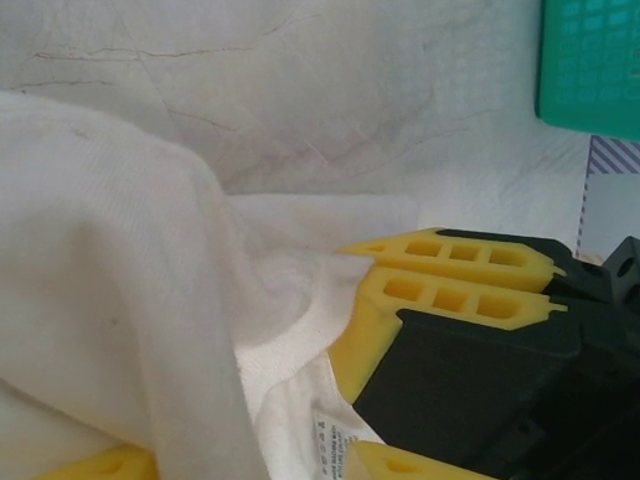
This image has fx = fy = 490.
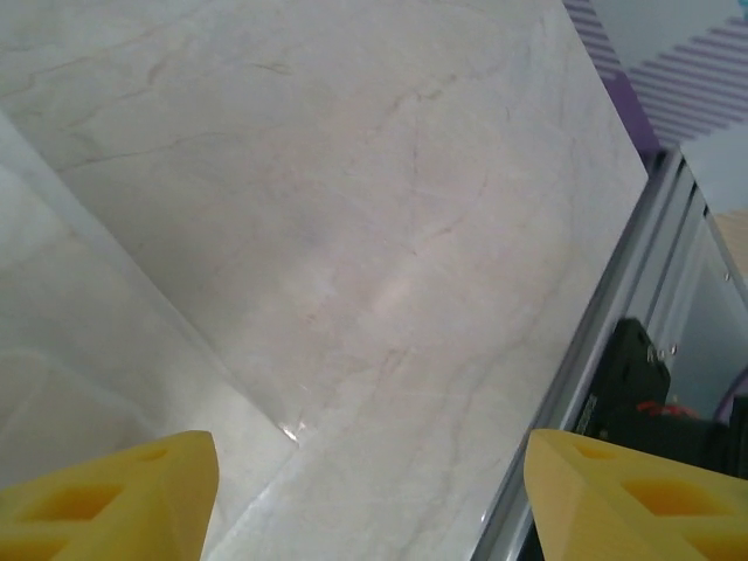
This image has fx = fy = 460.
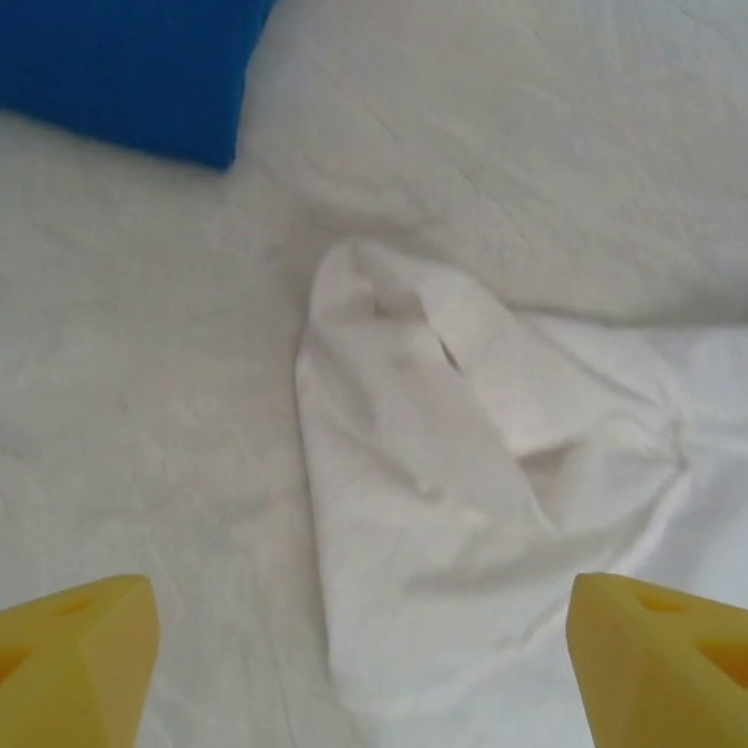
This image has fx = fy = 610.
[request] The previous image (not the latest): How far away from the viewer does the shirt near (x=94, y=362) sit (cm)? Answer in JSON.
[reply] {"value_cm": 13.9}
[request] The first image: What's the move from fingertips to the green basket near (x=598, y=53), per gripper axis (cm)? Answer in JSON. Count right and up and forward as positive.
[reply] {"right_cm": 21.8, "up_cm": 6.9, "forward_cm": 26.5}
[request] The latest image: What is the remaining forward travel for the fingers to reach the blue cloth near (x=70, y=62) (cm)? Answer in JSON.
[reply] {"value_cm": 19.4}
